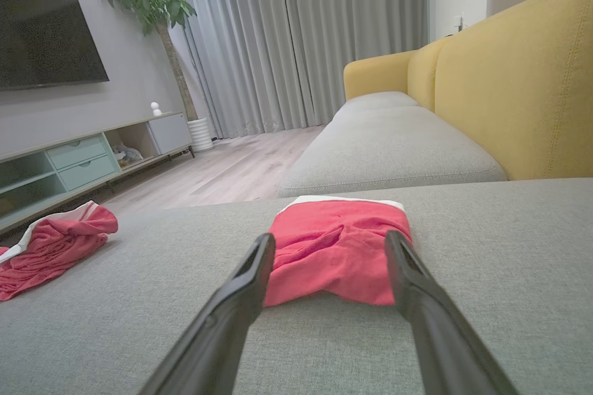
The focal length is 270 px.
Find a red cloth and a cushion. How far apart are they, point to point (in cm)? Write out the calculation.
Red cloth: pixel (65, 240), depth ≈ 38.3 cm
Cushion: pixel (392, 147), depth ≈ 72.8 cm
Difference across the image ≈ 60.3 cm
Depth difference = 72.8 − 38.3 = 34.5 cm
Straight-line distance = √(difference across the image² + depth difference²) = √(60.3² + 34.5²) = 69.5 cm
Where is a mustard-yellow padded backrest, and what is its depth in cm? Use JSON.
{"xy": [556, 74], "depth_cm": 46.2}
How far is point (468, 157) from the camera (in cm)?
63.5
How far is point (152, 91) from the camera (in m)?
2.875
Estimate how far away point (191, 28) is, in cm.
333.4
